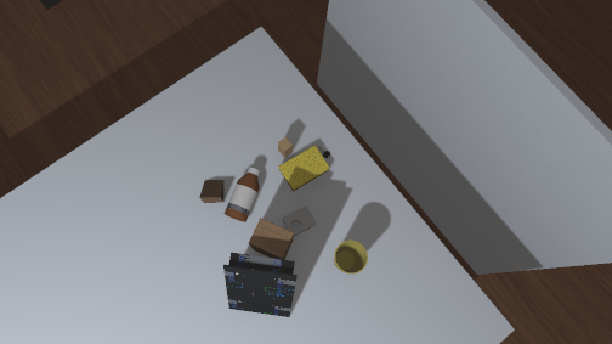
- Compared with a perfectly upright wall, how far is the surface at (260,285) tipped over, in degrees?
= 21
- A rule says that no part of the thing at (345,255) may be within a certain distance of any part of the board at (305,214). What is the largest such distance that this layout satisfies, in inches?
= 3.2
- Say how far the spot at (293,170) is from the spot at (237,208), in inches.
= 6.6
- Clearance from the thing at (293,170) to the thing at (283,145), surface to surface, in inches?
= 0.6
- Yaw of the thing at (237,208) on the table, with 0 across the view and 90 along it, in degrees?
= 70
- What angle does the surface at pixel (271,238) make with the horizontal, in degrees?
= 0
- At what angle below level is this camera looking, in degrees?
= 75
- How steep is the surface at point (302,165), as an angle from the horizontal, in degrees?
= 0
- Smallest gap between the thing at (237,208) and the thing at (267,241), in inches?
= 1.7
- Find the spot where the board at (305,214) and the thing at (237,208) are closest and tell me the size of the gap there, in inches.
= 3.1
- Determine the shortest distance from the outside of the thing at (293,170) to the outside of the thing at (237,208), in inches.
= 1.9
